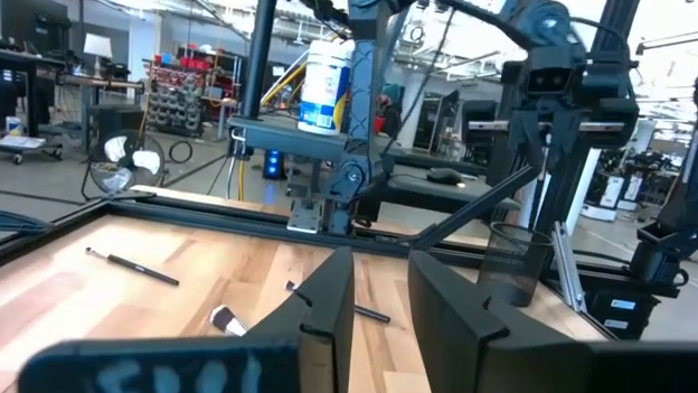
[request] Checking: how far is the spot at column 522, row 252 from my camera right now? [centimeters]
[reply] Somewhere near 49.0cm.
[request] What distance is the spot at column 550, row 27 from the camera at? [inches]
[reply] Depth: 18.1in.
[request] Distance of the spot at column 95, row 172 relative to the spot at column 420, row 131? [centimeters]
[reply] Around 298.3cm, point to point.
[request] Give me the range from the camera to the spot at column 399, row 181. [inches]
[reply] Estimated at 37.2in.
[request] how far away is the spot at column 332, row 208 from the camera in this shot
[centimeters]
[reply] 59.2cm or so.
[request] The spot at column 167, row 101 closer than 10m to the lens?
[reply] Yes.
